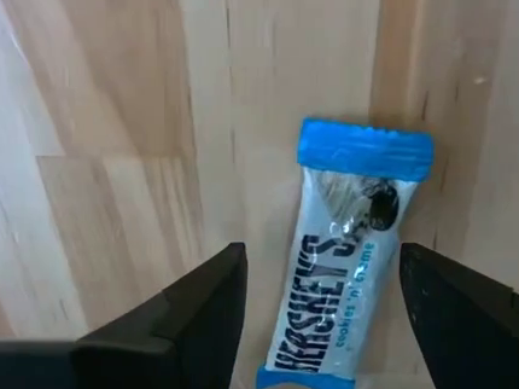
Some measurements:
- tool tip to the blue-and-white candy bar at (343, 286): 11 mm
